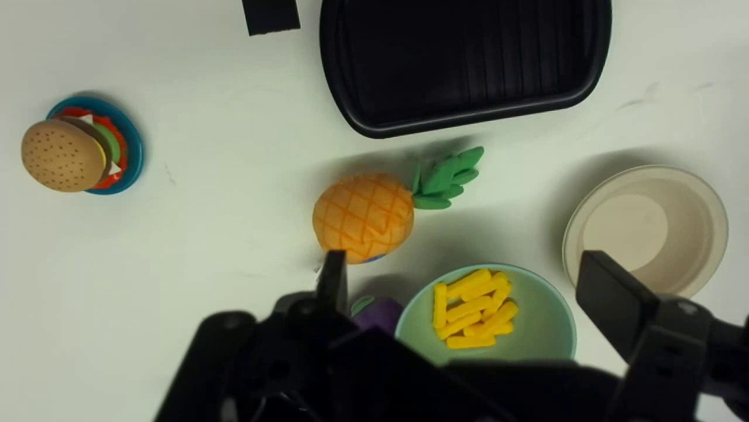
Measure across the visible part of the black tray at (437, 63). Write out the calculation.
Actual size: about 25.6 cm
Opposite edges: (324, 69), (601, 69)
Apparent size = 601 - 324 = 277 px
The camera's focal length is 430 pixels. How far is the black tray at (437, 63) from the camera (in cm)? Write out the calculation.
Depth = focal length * actual size / apparent size = 430 * 25.6 / 277 = 39.7 cm
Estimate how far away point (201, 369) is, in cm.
9.2
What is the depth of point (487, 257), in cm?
46.7
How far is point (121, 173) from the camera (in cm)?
42.9
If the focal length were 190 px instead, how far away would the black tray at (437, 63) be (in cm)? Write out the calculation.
Depth = focal length * actual size / apparent size = 190 * 25.6 / 277 = 17.6 cm
